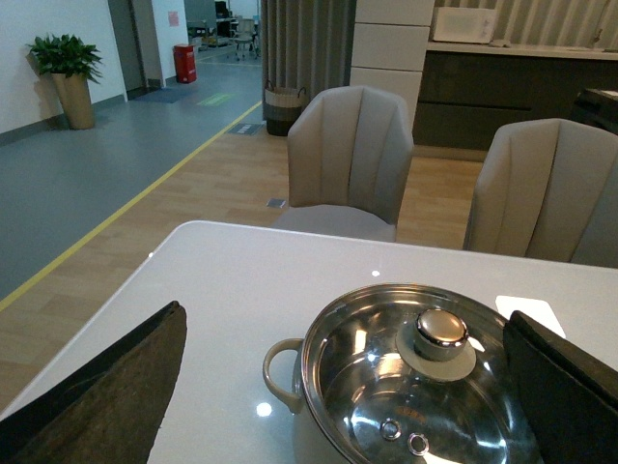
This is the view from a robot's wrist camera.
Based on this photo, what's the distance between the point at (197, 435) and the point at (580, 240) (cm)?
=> Approx. 102.2 cm.
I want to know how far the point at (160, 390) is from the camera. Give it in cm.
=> Approx. 8.7 cm.
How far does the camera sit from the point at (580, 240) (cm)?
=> Approx. 98.8 cm.
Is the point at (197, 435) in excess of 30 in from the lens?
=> No.
